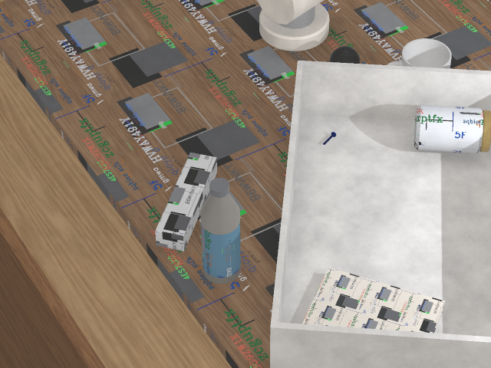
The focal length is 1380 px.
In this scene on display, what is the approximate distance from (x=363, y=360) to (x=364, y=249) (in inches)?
10.83

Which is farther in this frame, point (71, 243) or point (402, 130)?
point (71, 243)

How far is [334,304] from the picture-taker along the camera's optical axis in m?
2.168

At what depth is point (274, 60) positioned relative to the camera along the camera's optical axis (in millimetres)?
2609

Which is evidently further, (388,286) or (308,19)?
(308,19)

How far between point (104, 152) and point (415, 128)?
547 millimetres

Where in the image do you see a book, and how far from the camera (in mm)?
[371, 305], 2167 mm

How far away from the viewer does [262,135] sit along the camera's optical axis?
246.6cm

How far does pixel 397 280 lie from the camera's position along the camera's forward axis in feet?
7.285

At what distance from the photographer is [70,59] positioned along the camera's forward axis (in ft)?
8.585

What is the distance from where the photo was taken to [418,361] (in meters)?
2.029

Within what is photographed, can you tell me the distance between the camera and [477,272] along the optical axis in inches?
87.82

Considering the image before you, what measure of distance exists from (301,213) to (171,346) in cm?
104.1

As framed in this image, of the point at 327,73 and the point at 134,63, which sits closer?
the point at 327,73

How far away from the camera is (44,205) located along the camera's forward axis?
3602 mm

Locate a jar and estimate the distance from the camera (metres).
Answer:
[452, 129], 2.371 metres

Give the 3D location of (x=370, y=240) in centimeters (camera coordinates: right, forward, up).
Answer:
(20.7, 228.2, -9.3)

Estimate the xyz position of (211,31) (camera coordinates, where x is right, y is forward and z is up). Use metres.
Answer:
(-0.066, 2.674, 0.296)

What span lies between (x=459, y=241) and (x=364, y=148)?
10.45 inches
